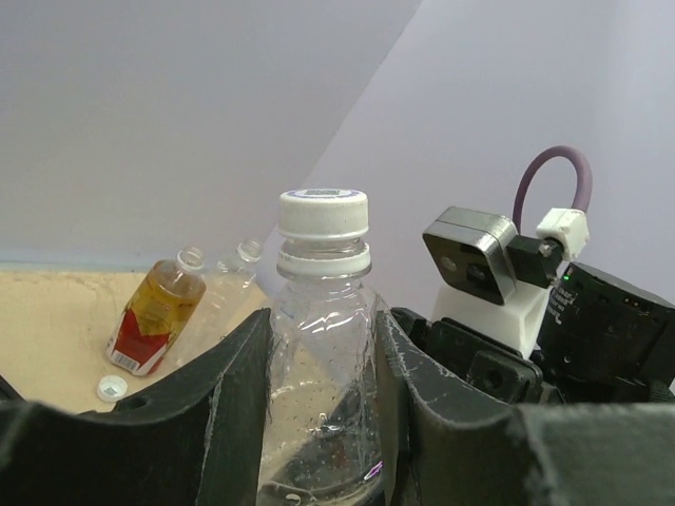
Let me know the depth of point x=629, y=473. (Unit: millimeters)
31 mm
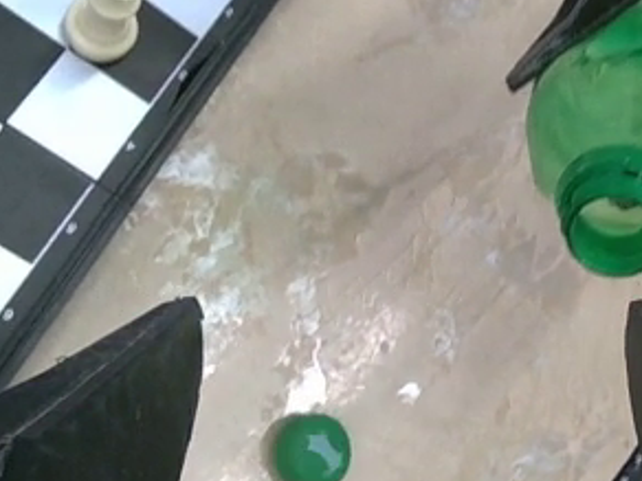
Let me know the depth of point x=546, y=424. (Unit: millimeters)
403 mm
